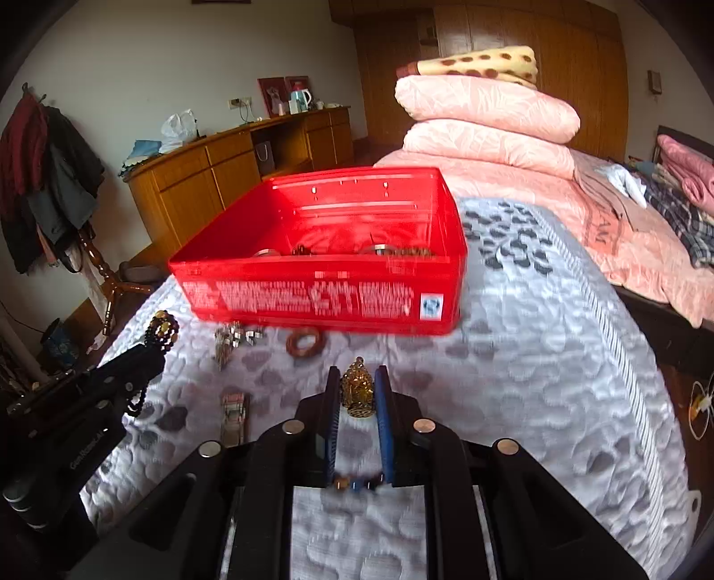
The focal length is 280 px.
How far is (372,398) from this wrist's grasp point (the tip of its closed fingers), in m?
0.016

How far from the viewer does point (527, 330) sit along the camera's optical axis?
18.7 cm

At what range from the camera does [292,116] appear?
1762 mm

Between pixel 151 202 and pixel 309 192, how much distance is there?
4.738ft

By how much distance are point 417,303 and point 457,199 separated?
0.962 ft

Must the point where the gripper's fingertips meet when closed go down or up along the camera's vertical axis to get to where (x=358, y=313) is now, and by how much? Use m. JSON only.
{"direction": "up", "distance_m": 0.030}

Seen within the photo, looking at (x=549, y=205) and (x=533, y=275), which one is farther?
(x=549, y=205)

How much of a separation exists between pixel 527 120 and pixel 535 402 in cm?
90.3

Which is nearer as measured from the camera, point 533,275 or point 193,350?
point 193,350

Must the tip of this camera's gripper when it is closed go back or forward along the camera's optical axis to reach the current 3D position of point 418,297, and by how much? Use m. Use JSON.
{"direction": "forward", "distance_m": 0.047}

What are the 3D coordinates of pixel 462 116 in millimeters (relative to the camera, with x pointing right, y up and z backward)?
(352, 628, -712)

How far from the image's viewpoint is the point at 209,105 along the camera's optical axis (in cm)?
151.0

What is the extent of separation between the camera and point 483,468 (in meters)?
0.059

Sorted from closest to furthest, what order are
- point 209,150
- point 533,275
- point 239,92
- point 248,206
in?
1. point 533,275
2. point 248,206
3. point 209,150
4. point 239,92

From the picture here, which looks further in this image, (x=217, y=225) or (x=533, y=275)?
(x=217, y=225)

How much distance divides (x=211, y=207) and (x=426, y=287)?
1698 millimetres

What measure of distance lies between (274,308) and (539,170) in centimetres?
95.2

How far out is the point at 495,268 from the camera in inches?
9.89

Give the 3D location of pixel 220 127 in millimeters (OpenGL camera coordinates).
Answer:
(-1114, 1438, -1683)

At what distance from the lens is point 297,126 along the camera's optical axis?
1942 millimetres

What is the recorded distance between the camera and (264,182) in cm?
35.4

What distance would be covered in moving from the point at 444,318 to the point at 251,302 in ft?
0.481

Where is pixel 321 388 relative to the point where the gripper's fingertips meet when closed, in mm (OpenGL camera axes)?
(-25, -20, -46)

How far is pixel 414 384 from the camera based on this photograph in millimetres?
169

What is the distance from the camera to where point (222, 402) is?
165 millimetres

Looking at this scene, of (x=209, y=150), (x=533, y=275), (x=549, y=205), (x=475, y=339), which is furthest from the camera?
(x=209, y=150)

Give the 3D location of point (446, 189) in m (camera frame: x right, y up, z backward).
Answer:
(0.090, 0.116, -0.249)
